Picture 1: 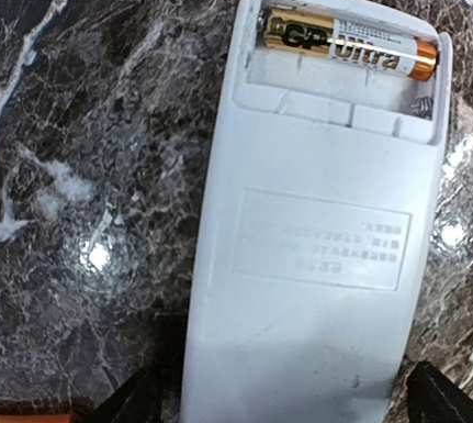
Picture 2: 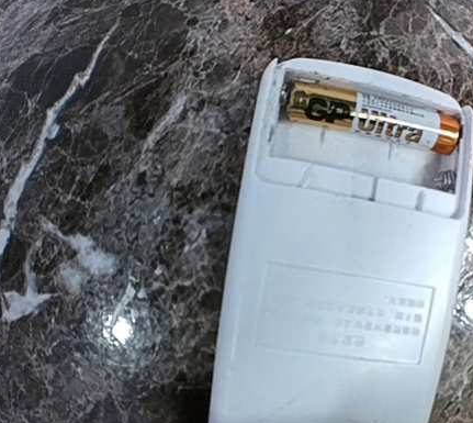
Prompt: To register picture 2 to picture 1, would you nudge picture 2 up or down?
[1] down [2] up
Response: [2] up

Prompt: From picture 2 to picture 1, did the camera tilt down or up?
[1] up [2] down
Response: [2] down

